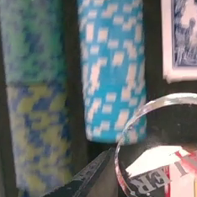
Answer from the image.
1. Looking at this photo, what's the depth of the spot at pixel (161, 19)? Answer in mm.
215 mm
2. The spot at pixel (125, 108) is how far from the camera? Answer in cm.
22 cm
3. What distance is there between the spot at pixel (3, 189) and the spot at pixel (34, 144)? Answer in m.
0.05 m
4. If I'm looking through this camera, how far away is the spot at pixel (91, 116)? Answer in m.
0.23 m
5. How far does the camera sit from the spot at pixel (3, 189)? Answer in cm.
27 cm
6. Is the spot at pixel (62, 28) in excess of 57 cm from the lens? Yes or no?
No
